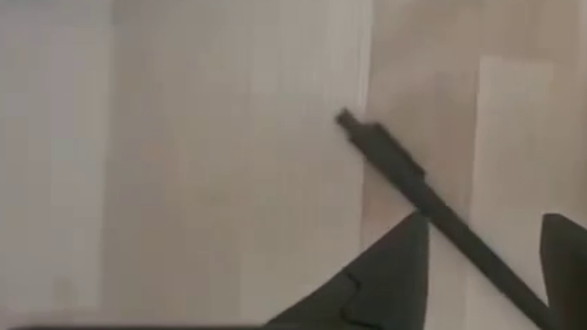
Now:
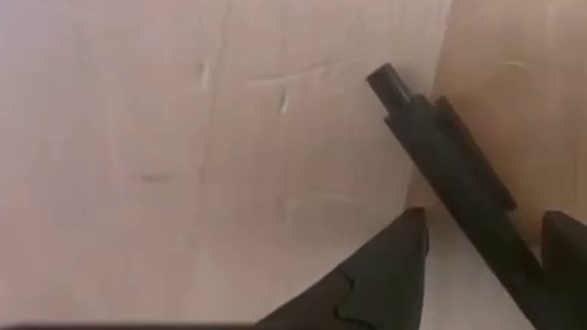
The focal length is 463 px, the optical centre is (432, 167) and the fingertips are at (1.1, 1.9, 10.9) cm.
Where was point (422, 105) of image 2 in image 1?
[367, 127]
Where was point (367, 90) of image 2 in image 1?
[335, 124]
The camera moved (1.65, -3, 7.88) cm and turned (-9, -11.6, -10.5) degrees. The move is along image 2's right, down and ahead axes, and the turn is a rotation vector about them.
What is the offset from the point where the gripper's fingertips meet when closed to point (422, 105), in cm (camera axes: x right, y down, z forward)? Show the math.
In image 1: (367, 127)
Lens distortion: small
Without the rotation = (367, 127) rotated by (9, 11.6, 10.5) degrees = (476, 50)
Shift in y = 50 - 105 = -55 px
Pixels from centre = 50 - 167 = -117 px
Depth = (focal length * move down - pixels from centre * move ahead) / shift = (463 * (-3) - (-117) * 7.88) / (-55) = (-1389 - (-921.96)) / (-55) = -467.04 / (-55) = 8.5 cm
Right of the camera = (x - centre x) * depth / focal length = (422 - 432) * 8.5 / 463 = -0.2 cm
Down from the camera = (y - centre y) * depth / focal length = (105 - 167) * 8.5 / 463 = -1.1 cm
Offset = (right, down, depth) - fingertips = (-0.2, -1.1, 8.5) - (1.1, 1.9, 10.9) = (-1.3, -3.0, -2.4) cm
If I closed now, would that point be between the fingertips? no
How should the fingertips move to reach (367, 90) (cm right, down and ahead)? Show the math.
In image 1: (335, 124)
Lens distortion: small
Without the rotation = (335, 124) rotated by (9, 11.6, 10.5) degrees = (445, 42)
Shift in x = 445 - 367 = 78 px
Pixels from centre = 445 - 432 = 13 px
Depth = (focal length * move right - pixels from centre * move ahead) / shift = (463 * 1.65 - 13 * 7.88) / 78 = (763.95 - 102.44) / 78 = 661.51 / 78 = 8.5 cm
Right of the camera = (x - centre x) * depth / focal length = (367 - 432) * 8.5 / 463 = -1.2 cm
Down from the camera = (y - centre y) * depth / focal length = (90 - 167) * 8.5 / 463 = -1.4 cm
Offset = (right, down, depth) - fingertips = (-1.2, -1.4, 8.5) - (1.1, 1.9, 10.9) = (-2.3, -3.3, -2.4) cm
If I closed now, would that point be between the fingertips? no
